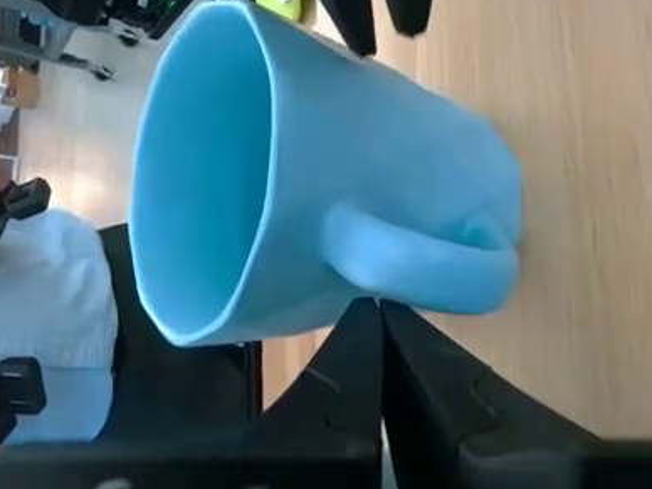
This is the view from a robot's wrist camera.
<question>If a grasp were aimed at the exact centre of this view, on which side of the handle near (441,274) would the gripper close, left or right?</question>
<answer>left</answer>
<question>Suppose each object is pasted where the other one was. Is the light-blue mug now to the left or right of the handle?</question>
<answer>right</answer>
